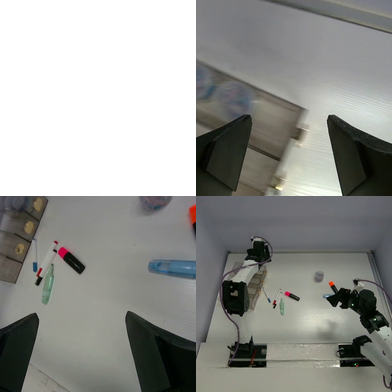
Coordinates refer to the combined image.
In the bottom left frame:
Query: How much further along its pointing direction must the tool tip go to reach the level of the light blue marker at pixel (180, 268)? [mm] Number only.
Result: 125
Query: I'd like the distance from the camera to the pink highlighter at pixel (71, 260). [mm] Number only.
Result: 418
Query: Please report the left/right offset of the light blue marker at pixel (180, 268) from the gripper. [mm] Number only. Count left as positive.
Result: -163
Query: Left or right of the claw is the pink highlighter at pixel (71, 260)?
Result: left
